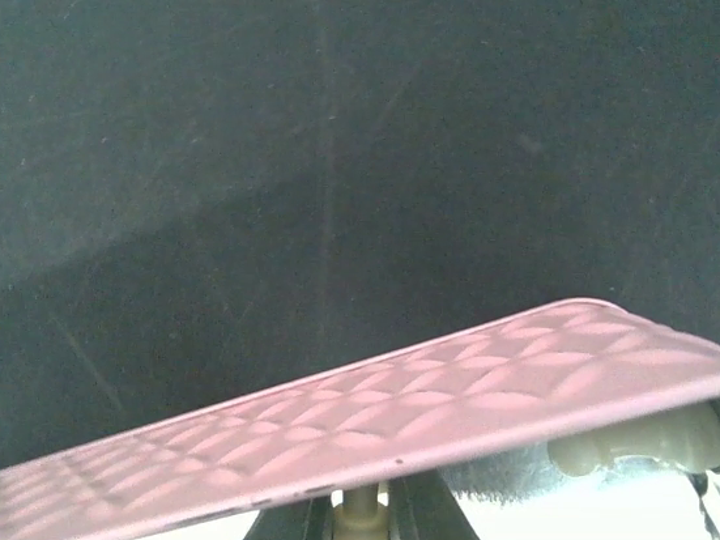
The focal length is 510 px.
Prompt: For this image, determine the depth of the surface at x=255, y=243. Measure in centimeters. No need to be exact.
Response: 10cm

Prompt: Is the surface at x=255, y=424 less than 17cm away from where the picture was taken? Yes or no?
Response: yes

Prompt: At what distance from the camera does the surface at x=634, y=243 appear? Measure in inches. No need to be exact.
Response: 4in

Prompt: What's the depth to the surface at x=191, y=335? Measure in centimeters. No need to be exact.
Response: 10cm

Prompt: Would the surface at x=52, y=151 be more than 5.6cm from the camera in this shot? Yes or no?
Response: yes

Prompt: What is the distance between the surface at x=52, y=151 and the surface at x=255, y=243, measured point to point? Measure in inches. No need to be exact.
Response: 2in

